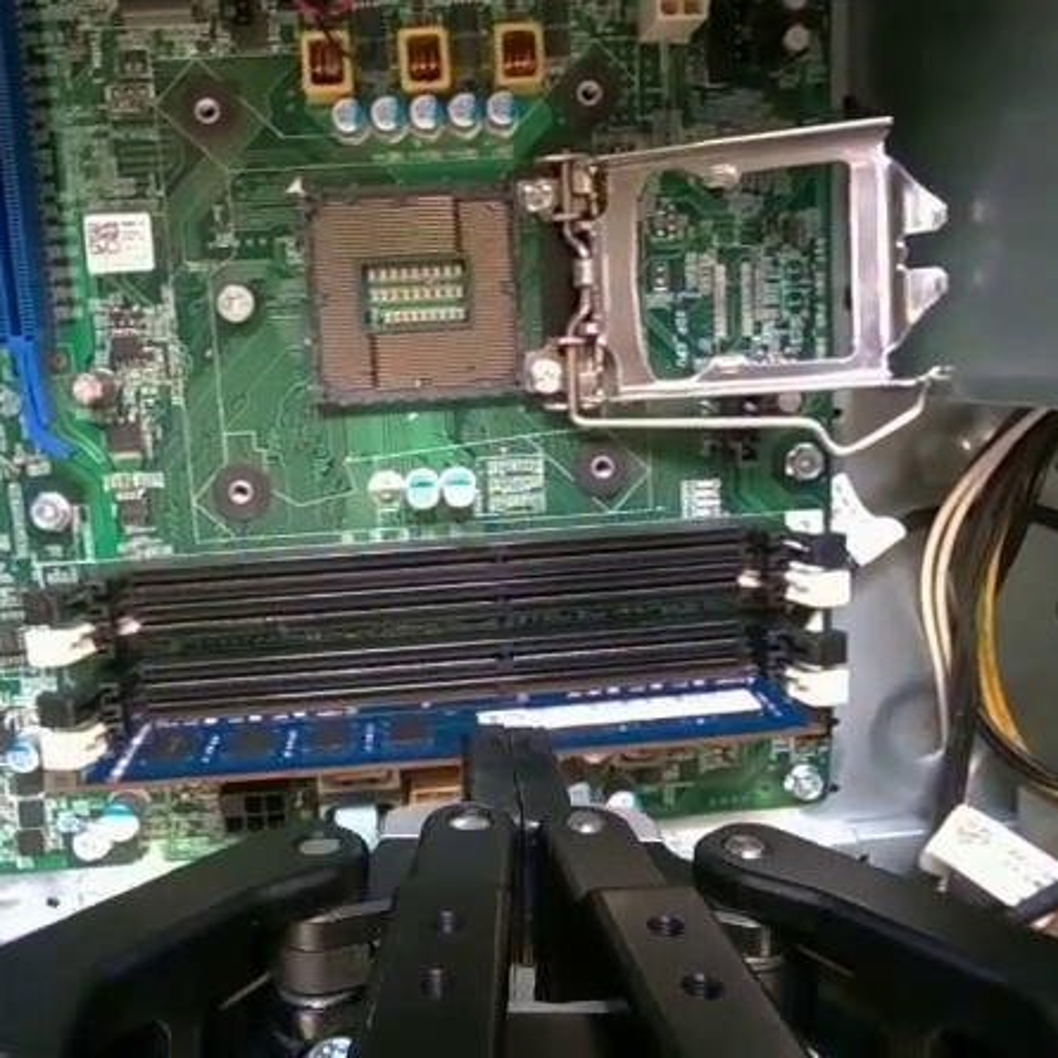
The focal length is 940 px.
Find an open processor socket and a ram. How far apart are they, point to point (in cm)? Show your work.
Open processor socket: at (412, 293), depth: about 18.8 cm
Ram: at (293, 745), depth: about 17.8 cm
Difference in the image plane: about 9.1 cm
Depth difference = 18.8 - 17.8 = 1.0 cm
Distance = sqrt(difference in the image plane^2 + depth difference^2) = sqrt(9.1^2 + 1.0^2) = 9.2 cm
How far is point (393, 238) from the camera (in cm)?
18.6
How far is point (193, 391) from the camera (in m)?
0.189
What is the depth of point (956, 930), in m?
0.091
